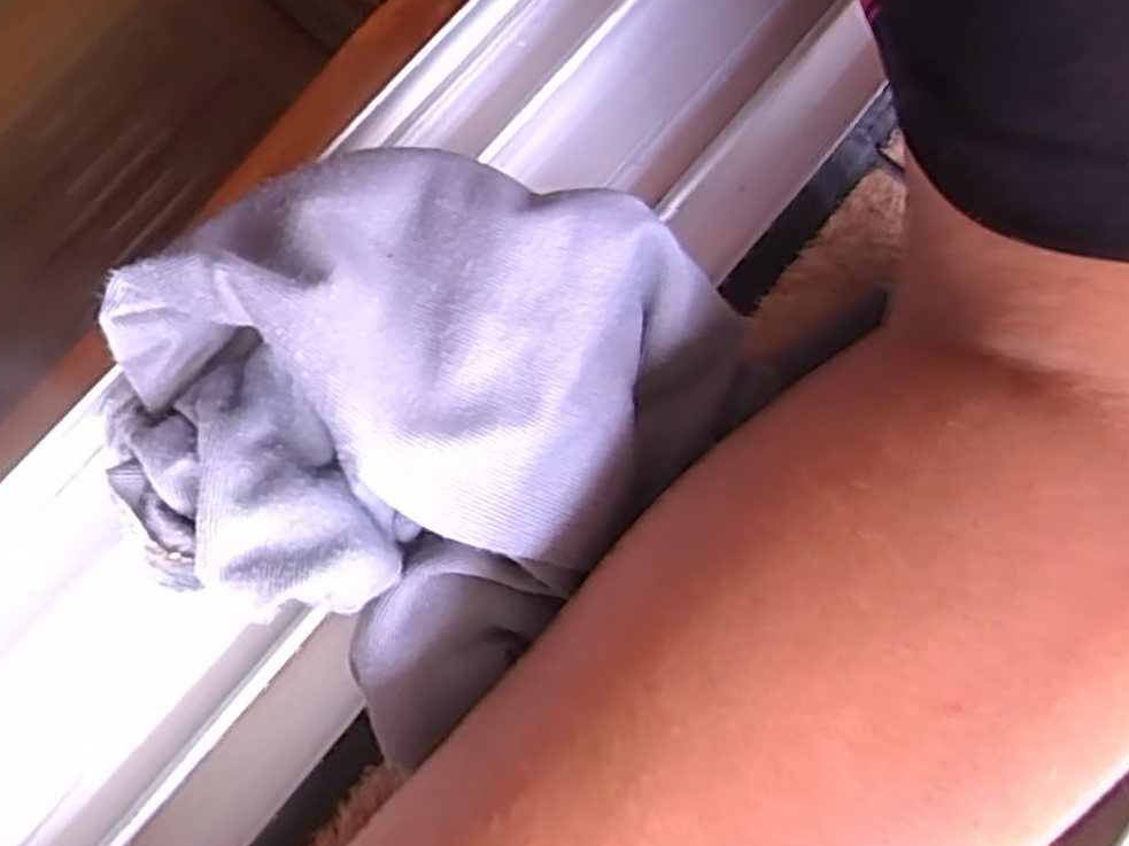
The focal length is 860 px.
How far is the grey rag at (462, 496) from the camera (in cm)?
16.3
